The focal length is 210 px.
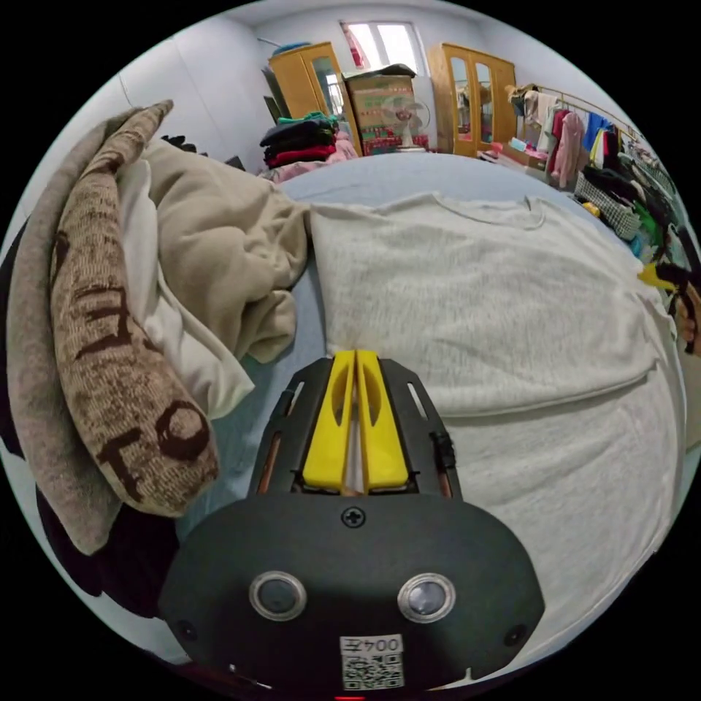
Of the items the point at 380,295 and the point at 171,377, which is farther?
the point at 380,295

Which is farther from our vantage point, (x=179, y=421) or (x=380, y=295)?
(x=380, y=295)

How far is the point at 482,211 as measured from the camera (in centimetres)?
23.6

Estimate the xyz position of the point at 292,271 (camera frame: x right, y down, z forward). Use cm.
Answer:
(-7.3, -10.6, 23.5)

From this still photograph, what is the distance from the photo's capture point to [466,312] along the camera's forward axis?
162 millimetres

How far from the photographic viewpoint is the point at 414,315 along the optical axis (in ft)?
0.550

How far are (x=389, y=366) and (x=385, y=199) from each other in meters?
0.345

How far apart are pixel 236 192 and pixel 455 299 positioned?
0.902 feet

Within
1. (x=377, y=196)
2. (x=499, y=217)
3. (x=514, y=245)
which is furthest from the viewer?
(x=377, y=196)

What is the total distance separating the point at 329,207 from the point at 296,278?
98 millimetres

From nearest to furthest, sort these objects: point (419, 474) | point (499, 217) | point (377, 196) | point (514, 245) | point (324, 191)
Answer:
1. point (419, 474)
2. point (514, 245)
3. point (499, 217)
4. point (377, 196)
5. point (324, 191)

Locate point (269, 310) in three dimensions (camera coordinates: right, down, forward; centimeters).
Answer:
(-8.0, -4.6, 19.0)

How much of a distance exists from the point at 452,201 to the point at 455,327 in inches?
10.05

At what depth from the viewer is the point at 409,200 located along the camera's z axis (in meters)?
0.257

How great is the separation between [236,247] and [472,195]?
40.2 cm

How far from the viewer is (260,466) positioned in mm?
63

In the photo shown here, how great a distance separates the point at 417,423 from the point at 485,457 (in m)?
0.092

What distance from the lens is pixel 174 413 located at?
0.062m

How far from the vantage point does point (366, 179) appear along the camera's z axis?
0.362 m

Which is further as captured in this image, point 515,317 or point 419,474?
point 515,317

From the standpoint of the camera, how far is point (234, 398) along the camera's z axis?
0.124 m

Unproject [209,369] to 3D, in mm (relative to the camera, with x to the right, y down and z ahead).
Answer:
(-92, 8, 114)

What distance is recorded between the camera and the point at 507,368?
0.442 ft
